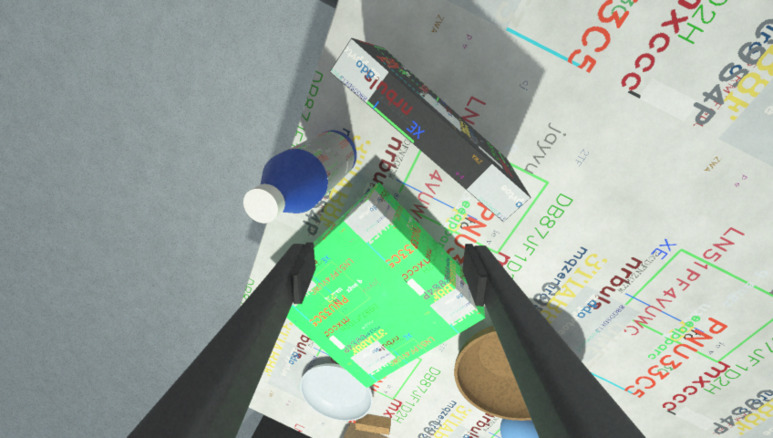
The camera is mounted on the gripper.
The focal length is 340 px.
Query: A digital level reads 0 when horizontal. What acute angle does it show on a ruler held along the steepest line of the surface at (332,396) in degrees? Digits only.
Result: 0
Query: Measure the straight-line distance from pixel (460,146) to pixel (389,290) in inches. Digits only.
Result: 9.1
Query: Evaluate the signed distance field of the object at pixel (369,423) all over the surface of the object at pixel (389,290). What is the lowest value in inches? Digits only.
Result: 5.8
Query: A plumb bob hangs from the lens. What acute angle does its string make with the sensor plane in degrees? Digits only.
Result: 65
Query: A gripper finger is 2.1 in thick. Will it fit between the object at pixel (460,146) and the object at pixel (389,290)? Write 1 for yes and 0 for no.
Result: 1
